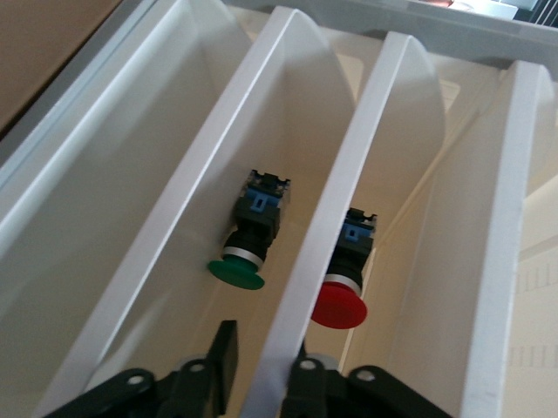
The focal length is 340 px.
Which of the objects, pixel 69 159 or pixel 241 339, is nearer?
pixel 69 159

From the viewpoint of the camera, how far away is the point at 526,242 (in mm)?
227

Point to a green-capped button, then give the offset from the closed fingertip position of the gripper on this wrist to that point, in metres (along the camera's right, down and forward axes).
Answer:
(247,241), offset (-0.011, -0.044, 0.047)

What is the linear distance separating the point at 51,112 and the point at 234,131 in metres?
0.084

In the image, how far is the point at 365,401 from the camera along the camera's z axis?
0.102 meters

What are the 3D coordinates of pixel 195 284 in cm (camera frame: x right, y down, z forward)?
(-5.0, 4.2, 19.6)

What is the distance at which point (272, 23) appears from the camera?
187 millimetres

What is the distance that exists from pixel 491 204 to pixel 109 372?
171mm

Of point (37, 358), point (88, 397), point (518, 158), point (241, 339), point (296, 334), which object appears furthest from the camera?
point (241, 339)

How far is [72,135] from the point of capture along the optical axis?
158 millimetres

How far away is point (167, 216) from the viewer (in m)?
0.141

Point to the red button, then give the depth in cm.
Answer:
(343, 289), 18.8 cm

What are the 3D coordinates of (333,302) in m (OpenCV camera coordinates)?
(0.029, 0.051, 0.190)

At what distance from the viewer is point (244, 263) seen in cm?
20.9

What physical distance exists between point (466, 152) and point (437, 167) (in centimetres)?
4.7

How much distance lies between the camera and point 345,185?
5.96 inches

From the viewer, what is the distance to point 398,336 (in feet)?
0.644

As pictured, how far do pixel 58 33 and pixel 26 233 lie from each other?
97 mm

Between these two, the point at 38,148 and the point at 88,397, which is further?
the point at 38,148
